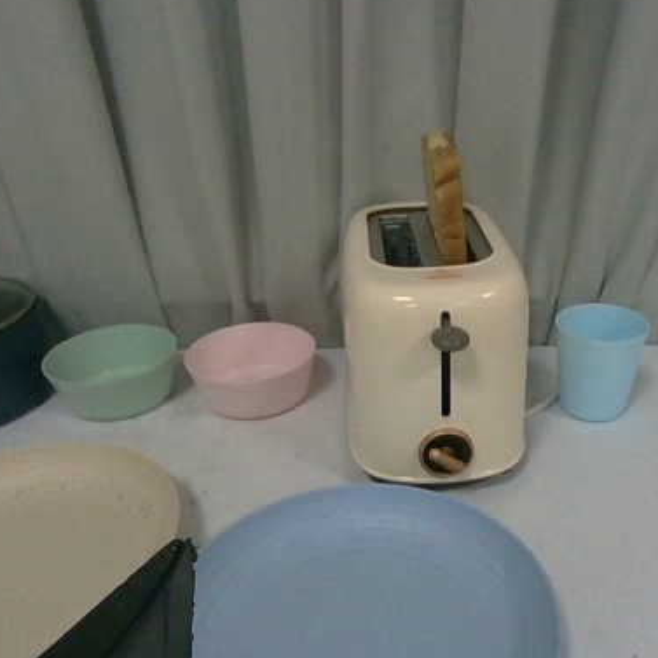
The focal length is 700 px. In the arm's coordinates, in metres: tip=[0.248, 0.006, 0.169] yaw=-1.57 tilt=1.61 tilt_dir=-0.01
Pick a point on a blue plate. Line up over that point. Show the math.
Blue plate: at (369, 641)
Where the gripper would land: below the image
Error right in the image ≈ -0.029 m
Error up in the image ≈ 0.206 m
Image right, in the arm's axes = (cos(yaw), sin(yaw)) = (cos(-1.57), sin(-1.57)) = (0.001, -1.000)
Image up, in the arm's axes = (-sin(yaw), cos(yaw)) = (1.000, 0.001)
Move = error right × image right + error up × image up = -0.029 × (0.001, -1.000) + 0.206 × (1.000, 0.001) = (0.206, 0.029) m
Goal = tip + move = (0.248, 0.006) + (0.206, 0.029) = (0.454, 0.035) m
Distance to move = √(0.206² + 0.029²) = 0.208 m
Already lined up (within 0.02 m)? 0.208 ≥ 0.02, so no
